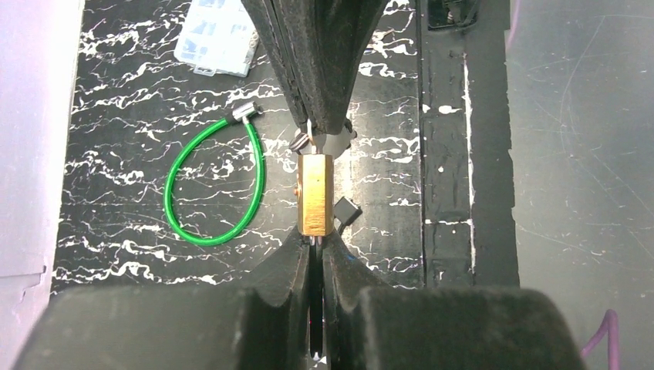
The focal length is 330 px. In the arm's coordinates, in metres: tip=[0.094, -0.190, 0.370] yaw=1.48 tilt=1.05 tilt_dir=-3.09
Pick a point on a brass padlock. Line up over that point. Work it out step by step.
Brass padlock: at (314, 192)
Where the gripper would land: (377, 235)
Offset right in the picture ≈ 0.012 m (measured parallel to the ground, though from here the point appears left of the landing spot)
Offset up in the picture ≈ 0.010 m
Picture right, in the arm's axes = (cos(yaw), sin(yaw)) = (cos(1.48), sin(1.48)) = (0.091, 0.996)
Picture up, in the arm's axes = (-sin(yaw), cos(yaw)) = (-0.996, 0.091)
Move = offset right * picture right + offset up * picture up = 0.012 * (0.091, 0.996) + 0.010 * (-0.996, 0.091) = (-0.009, 0.013) m
Target = tip + move = (0.094, -0.190) + (-0.009, 0.013) = (0.085, -0.177) m
Length of the move = sqrt((-0.009)^2 + 0.013^2) = 0.016 m
Lined up already (within 0.02 m)? 0.016 < 0.02, so yes
